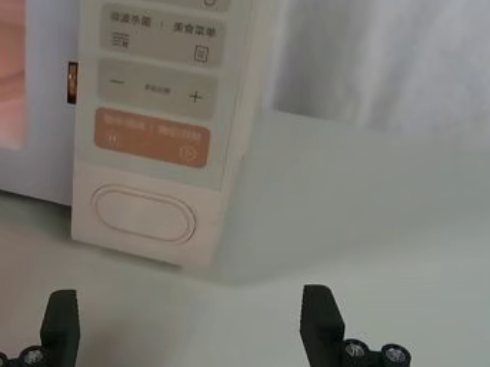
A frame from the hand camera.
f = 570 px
Query: how big is the button at (145,212) lengthwise
Measure in cm. Tell me briefly.
Result: Somewhere around 5.8 centimeters.
